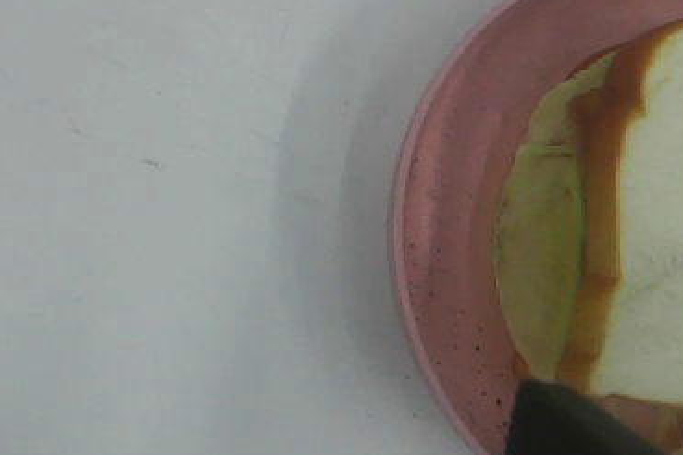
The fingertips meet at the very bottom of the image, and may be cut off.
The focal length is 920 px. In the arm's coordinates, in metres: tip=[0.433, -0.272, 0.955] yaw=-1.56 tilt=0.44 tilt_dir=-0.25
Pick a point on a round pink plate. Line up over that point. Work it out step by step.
Round pink plate: at (595, 4)
Where the gripper would land: (151, 335)
Error right in the image ≈ 0.156 m
Error up in the image ≈ 0.118 m
Image right, in the arm's axes = (cos(yaw), sin(yaw)) = (cos(-1.56), sin(-1.56)) = (0.011, -1.000)
Image up, in the arm's axes = (-sin(yaw), cos(yaw)) = (1.000, 0.011)
Move = error right × image right + error up × image up = 0.156 × (0.011, -1.000) + 0.118 × (1.000, 0.011) = (0.120, -0.155) m
New position = tip + move = (0.433, -0.272) + (0.120, -0.155) = (0.553, -0.427) m
Length of the move = √(0.120² + (-0.155)²) = 0.196 m
Lined up to begin with (within 0.02 m)? 0.196 ≥ 0.02, so no
